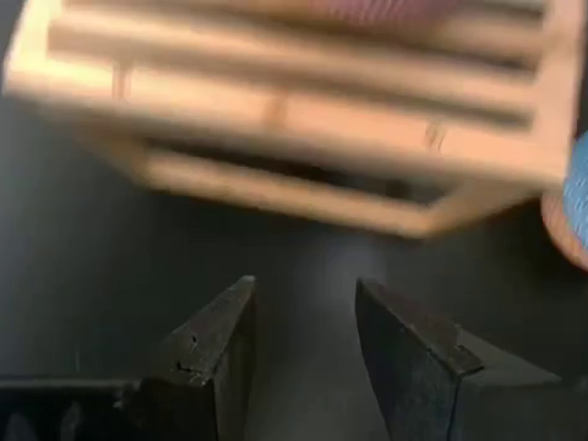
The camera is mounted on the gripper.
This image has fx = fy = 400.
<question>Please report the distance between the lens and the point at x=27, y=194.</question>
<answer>0.334 metres</answer>
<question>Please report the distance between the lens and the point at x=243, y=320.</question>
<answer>0.079 metres</answer>
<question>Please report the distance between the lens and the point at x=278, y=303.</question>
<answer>0.320 metres</answer>
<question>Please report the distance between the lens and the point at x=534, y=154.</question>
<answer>0.174 metres</answer>
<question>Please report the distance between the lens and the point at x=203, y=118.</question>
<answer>0.174 metres</answer>
